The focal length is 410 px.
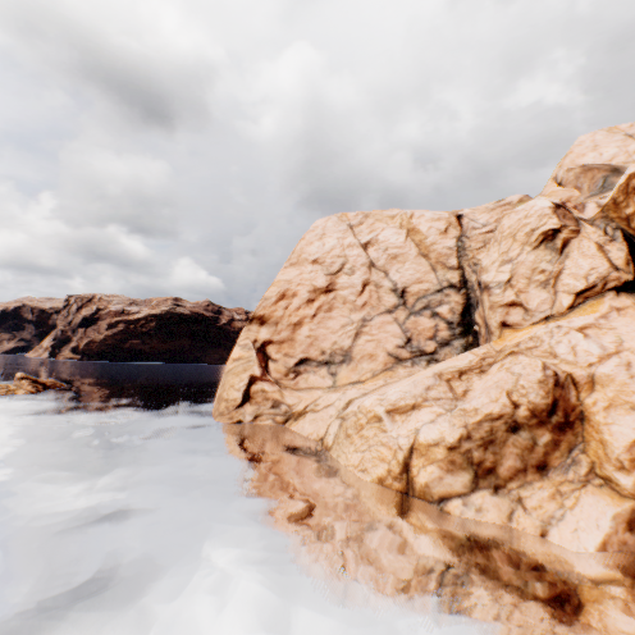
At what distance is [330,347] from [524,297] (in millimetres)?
22874

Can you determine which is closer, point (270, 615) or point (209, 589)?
point (270, 615)

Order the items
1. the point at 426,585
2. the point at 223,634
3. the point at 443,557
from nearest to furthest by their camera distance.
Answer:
1. the point at 223,634
2. the point at 426,585
3. the point at 443,557

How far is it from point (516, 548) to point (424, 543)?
4184mm

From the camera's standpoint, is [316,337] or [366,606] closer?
[366,606]

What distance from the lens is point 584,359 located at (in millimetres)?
26570

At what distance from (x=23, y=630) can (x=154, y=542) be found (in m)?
5.76

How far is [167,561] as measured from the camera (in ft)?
56.3

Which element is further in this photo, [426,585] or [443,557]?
[443,557]

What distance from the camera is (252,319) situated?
175 feet

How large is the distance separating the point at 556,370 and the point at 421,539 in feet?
45.1

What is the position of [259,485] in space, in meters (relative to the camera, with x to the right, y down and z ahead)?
(-3.51, 10.00, 25.48)

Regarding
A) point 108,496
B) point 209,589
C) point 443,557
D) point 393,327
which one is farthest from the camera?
point 393,327

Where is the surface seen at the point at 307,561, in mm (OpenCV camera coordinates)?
(-408, 9948, 17754)

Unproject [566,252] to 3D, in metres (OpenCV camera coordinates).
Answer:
(21.11, -5.59, 34.81)

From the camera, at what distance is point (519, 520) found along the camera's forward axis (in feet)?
72.6

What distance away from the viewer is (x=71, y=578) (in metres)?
15.8

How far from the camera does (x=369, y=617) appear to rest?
48.0 feet

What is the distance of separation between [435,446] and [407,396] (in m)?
4.88

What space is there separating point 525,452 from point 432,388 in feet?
23.3

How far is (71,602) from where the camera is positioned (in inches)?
569

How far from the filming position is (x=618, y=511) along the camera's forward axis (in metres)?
21.3

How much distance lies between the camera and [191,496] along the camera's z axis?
23.4m
